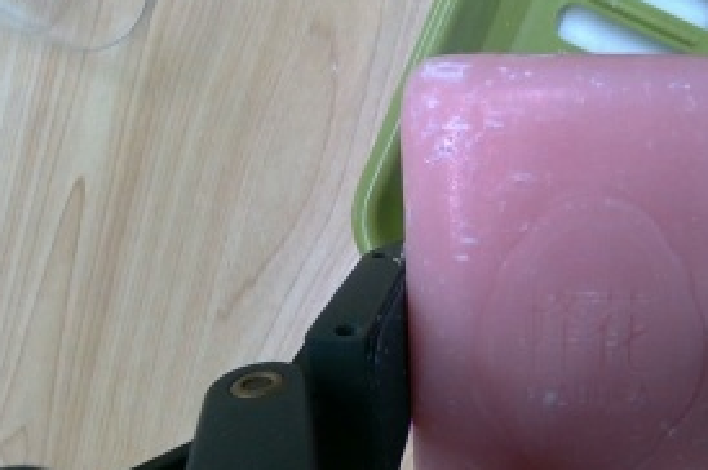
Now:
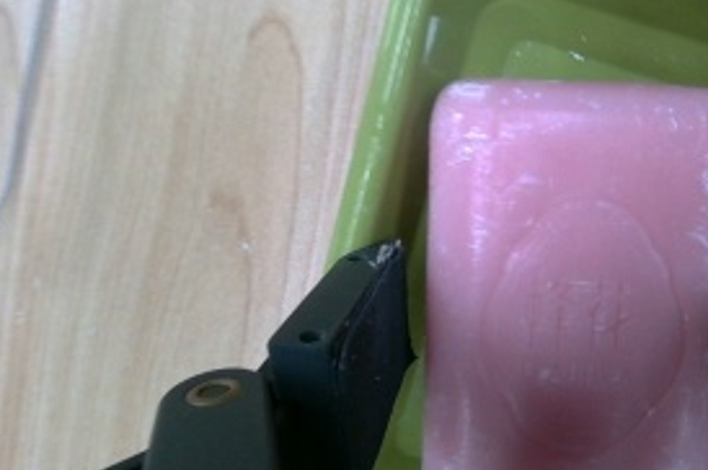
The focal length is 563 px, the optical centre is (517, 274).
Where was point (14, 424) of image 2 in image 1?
[125, 214]
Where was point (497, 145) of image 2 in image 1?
moved
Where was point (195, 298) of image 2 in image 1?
[287, 109]
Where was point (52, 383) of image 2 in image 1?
[161, 179]
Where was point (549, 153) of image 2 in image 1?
moved
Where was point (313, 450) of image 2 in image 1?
on the gripper
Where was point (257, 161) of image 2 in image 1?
out of view
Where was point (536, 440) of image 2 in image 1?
moved
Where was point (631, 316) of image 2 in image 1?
moved
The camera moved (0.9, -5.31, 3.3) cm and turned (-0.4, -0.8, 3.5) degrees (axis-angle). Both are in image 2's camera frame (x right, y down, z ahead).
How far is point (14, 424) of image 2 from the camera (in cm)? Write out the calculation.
In image 1: (125, 214)
Lens distortion: small
With the camera's turn undone = (125, 214) rotated by (0.4, 0.8, -3.5) degrees = (133, 234)
Disparity in y = 234 - 424 = -190 px
Pixels from centre = 234 - 274 = -40 px
Depth = (focal length * move down - pixels from centre * move ahead) / disparity = (563 * (-5.31) - (-40) * 3.3) / (-190) = (-2989.53 - (-132)) / (-190) = -2857.53 / (-190) = 15.0 cm
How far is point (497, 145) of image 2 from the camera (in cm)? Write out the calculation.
In image 1: it moved, so can't triangulate
Estimated depth ~ 7.6 cm
